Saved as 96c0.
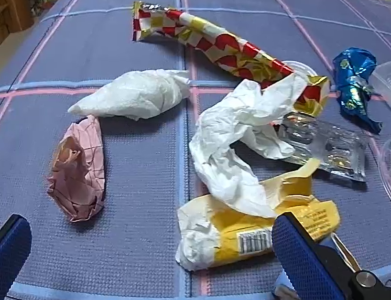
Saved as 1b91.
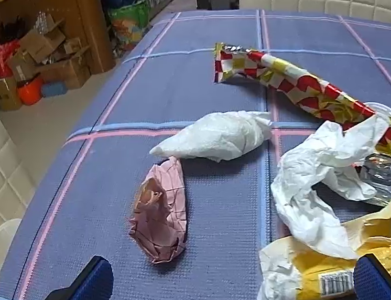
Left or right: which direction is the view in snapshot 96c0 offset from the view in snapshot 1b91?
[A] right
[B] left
A
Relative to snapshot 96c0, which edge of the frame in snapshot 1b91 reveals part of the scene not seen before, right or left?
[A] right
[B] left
B
